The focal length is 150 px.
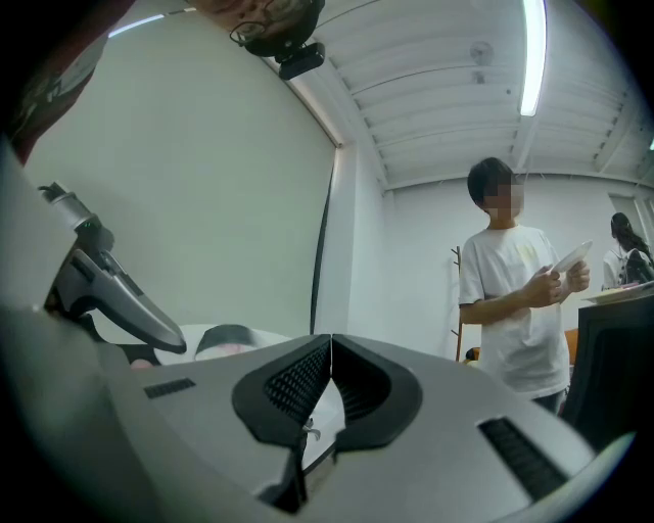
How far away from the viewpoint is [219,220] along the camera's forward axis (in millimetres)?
496

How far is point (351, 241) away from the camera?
3.250 ft

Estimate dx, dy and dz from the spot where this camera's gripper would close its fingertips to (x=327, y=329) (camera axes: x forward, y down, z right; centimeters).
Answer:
(76.7, 37.4, -1.7)

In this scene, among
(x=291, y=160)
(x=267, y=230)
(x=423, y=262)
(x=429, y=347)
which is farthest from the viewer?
(x=423, y=262)

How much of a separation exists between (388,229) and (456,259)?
89.1cm

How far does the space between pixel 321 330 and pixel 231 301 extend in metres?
0.560

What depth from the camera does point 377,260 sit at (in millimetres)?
1452

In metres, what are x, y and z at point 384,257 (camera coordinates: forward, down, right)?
(1.787, 0.000, 0.633)

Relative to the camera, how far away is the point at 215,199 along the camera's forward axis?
0.481m

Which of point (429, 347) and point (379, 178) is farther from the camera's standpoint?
point (379, 178)

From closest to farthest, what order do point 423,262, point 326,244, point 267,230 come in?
point 267,230
point 326,244
point 423,262

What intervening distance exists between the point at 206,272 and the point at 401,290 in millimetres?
1746

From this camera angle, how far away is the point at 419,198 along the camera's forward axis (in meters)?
1.827

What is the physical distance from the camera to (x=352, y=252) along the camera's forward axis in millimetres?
961

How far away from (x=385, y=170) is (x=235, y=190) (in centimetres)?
200.0

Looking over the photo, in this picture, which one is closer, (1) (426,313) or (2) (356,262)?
(2) (356,262)

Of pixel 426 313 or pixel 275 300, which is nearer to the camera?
pixel 275 300

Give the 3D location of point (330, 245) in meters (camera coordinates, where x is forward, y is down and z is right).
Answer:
(1.045, -0.083, -0.006)

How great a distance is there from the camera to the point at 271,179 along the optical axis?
71.4 cm

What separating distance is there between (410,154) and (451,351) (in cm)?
228.0

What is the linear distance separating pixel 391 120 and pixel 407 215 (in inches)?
44.83

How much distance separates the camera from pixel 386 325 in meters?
1.620

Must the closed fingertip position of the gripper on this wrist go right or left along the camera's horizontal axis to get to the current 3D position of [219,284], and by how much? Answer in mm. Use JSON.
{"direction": "left", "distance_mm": 397}

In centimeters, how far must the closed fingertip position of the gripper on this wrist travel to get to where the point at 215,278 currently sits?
54.6

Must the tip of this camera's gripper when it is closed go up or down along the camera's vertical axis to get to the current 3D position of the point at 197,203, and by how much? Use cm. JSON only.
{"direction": "up", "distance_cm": 24.2}

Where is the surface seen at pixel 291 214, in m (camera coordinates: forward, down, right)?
(0.837, -0.247, -0.223)

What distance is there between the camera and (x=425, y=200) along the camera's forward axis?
1775mm
